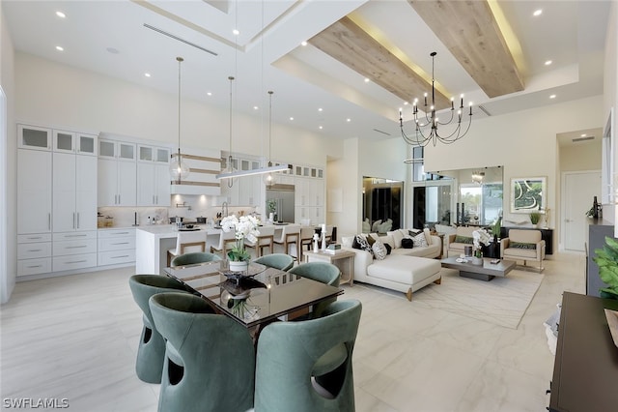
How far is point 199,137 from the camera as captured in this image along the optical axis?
6.94m

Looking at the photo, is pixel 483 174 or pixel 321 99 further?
pixel 483 174

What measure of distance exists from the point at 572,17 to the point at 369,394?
5904 millimetres

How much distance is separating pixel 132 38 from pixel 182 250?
3419 millimetres

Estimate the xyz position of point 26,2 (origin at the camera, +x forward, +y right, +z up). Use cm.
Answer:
(356, -371, 267)

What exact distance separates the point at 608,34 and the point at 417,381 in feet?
17.3

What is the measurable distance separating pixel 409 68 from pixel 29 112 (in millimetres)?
7159

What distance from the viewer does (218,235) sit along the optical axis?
543 centimetres

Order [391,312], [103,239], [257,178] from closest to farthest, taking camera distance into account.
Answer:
[391,312] → [103,239] → [257,178]

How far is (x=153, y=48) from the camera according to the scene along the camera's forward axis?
14.9 ft

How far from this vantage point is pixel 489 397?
207cm

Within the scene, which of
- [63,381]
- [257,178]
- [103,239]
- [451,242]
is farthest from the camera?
[257,178]

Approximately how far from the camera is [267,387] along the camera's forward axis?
1576 mm

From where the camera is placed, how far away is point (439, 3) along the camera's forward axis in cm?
359

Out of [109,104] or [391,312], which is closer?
[391,312]

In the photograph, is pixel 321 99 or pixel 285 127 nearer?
pixel 321 99

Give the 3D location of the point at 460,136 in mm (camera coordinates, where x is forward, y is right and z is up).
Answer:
(8562, 4766, 2178)

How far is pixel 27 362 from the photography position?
2438 mm

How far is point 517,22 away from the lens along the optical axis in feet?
14.1

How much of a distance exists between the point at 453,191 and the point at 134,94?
9.70 meters

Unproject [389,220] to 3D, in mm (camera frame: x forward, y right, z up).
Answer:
(11539, 3427, -595)

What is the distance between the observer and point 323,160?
1002cm

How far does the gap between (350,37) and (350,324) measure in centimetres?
448
